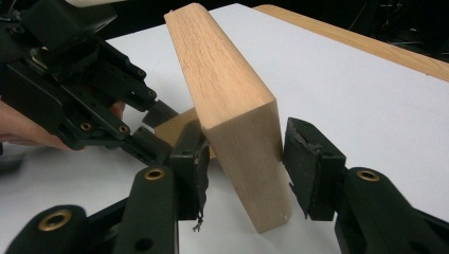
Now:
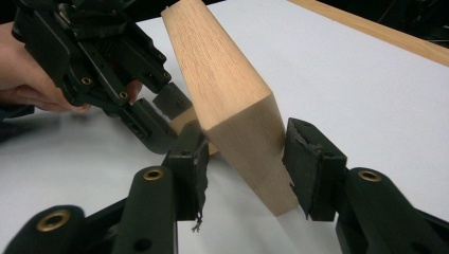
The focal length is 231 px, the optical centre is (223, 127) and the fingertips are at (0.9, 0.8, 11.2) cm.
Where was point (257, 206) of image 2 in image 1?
[243, 223]
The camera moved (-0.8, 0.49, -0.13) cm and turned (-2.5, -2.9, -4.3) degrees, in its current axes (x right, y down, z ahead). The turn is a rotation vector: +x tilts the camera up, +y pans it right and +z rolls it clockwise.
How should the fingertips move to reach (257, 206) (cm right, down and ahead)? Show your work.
In image 1: (243, 223)
Lens distortion: small
With the camera's turn undone = (243, 223) rotated by (2.5, 2.9, 4.3) degrees = (248, 213)
Disparity in x = 248 − 257 = -9 px, too small to triangulate
Estimated depth ≈ 17.6 cm
Right of the camera = (x − centre x) × depth / focal length = (257 − 223) × 17.6 / 231 = 2.6 cm
Down from the camera = (y − centre y) × depth / focal length = (206 − 127) × 17.6 / 231 = 6.0 cm
Offset = (right, down, depth) − fingertips = (2.6, 6.0, 17.6) − (0.9, 0.8, 11.2) = (1.7, 5.2, 6.4) cm
Between the fingers? no
